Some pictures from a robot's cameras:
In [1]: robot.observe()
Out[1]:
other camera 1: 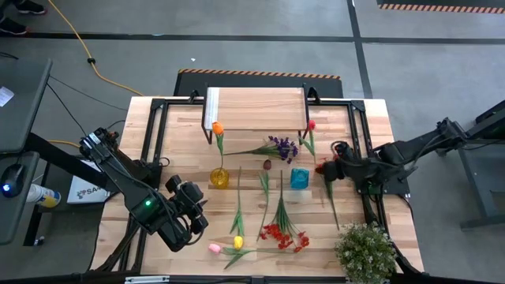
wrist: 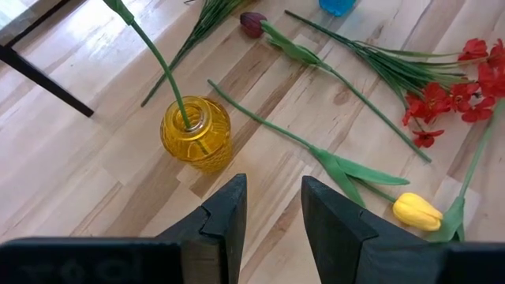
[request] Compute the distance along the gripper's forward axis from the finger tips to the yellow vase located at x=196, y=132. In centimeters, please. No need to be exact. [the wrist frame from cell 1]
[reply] 13
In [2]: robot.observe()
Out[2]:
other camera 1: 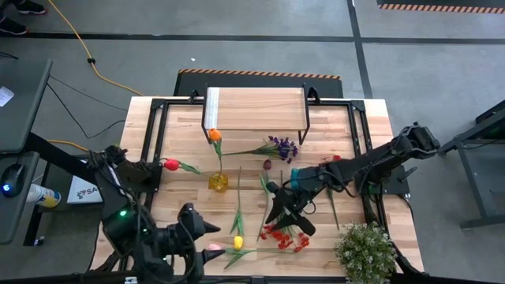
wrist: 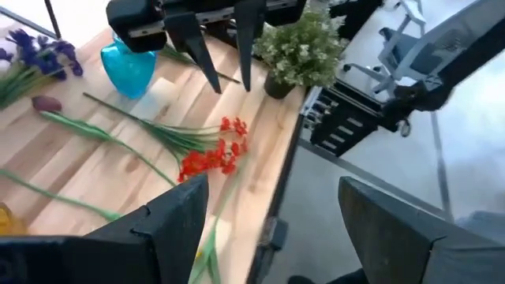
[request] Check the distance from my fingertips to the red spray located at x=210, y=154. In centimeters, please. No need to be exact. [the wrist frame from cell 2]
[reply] 36
